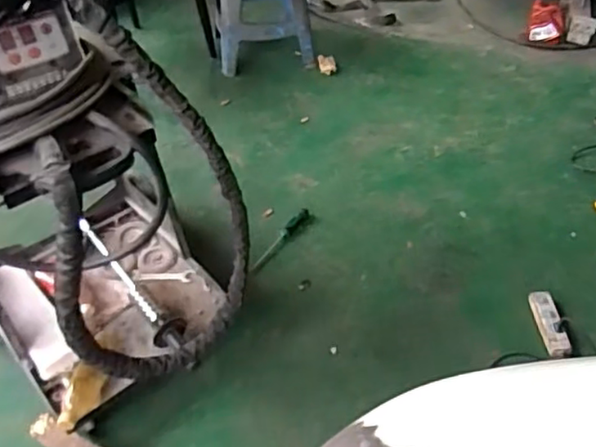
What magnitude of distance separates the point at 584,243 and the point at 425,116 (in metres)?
0.74

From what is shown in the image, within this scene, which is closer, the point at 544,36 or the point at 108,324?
the point at 108,324

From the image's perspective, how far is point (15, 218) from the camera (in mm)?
1802

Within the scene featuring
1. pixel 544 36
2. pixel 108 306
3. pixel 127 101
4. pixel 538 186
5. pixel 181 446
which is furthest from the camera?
pixel 544 36

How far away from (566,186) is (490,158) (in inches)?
10.48

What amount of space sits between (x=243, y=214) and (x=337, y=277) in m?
0.51

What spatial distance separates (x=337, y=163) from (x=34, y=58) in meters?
1.13

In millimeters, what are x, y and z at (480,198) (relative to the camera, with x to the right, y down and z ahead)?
(572, -78, 1842)

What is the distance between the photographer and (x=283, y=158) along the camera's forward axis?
2.03 metres

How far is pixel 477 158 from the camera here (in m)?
2.01

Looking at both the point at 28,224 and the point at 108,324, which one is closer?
the point at 108,324

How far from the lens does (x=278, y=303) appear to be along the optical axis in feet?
5.17

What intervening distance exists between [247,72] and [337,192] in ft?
2.58

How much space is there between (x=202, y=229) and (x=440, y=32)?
1518 millimetres

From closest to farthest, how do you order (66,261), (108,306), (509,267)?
(66,261) → (108,306) → (509,267)

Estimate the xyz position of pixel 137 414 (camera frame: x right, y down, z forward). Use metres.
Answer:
(-0.326, 0.392, 1.377)

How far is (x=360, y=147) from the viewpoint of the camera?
2077mm

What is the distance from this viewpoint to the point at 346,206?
72.53 inches

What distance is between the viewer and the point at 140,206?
65.82 inches

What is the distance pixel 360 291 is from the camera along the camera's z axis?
5.180 feet

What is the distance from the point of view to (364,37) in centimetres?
258.6

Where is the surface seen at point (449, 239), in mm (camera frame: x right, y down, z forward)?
(439, 44, 1722)

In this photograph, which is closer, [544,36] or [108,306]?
[108,306]
